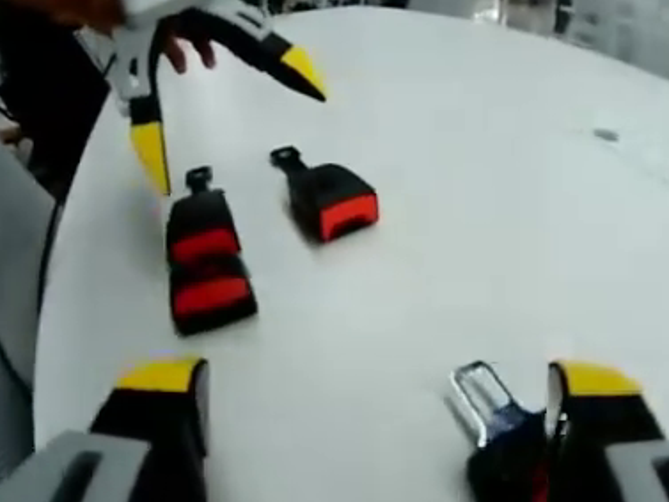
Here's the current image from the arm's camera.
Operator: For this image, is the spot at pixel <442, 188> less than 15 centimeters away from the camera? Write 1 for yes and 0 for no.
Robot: 0
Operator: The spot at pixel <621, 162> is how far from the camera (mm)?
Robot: That's 315 millimeters.
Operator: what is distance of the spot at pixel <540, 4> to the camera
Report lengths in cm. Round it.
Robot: It's roughly 387 centimeters from the lens.
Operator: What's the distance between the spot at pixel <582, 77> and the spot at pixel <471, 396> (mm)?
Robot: About 707 millimeters apart.
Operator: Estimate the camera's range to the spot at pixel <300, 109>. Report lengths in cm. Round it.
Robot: The spot at pixel <300, 109> sits about 47 centimeters away.
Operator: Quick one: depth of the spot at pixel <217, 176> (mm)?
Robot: Around 355 millimeters.
